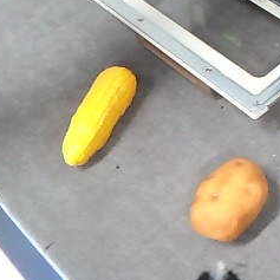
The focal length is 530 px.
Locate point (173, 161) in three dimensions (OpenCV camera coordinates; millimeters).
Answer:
(36, 23, 587)

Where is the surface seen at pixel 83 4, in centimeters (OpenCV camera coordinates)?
(-7.4, -18.3, 76.2)

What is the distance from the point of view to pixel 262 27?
67.5 centimetres

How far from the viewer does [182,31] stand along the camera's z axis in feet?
2.12

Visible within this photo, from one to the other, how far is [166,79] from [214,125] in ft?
0.31

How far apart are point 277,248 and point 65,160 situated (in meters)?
0.25

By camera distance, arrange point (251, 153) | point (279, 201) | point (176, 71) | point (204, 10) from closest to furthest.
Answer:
point (279, 201)
point (251, 153)
point (176, 71)
point (204, 10)

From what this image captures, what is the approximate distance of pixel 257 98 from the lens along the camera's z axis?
55.9 cm

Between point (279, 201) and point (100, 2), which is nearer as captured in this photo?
point (279, 201)

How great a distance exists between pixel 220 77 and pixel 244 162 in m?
0.12

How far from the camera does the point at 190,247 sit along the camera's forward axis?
0.53 m

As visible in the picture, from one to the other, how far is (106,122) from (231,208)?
7.39 inches

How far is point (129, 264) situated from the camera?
529 mm

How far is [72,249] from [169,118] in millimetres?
185

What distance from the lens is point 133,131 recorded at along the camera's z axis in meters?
0.62

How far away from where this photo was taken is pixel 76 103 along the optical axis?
663 mm

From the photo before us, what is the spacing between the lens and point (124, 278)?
20.53 inches

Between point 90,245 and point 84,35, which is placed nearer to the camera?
point 90,245

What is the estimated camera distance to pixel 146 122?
0.63m

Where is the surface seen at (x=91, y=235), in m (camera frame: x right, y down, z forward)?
(-0.050, 0.099, 0.556)

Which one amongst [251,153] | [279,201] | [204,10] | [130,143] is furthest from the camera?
[204,10]

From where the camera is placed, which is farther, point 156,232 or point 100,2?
point 100,2

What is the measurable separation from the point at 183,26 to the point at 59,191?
0.26 meters
